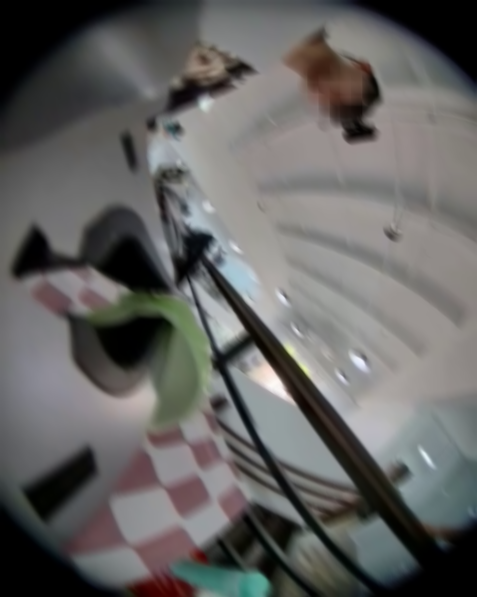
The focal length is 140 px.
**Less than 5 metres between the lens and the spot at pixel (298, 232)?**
yes

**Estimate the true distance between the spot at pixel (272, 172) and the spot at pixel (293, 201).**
It's about 0.93 metres.

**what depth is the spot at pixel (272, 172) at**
The spot at pixel (272, 172) sits about 2.77 metres away.

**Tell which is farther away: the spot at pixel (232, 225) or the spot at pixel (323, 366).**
the spot at pixel (323, 366)

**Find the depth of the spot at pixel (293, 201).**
It's 3.08 metres away.

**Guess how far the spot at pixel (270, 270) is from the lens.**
Estimated at 5.35 metres.

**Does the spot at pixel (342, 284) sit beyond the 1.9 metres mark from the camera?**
yes

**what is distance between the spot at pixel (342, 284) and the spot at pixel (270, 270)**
They're about 2.62 metres apart.

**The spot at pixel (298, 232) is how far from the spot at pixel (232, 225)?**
They're about 2.11 metres apart.

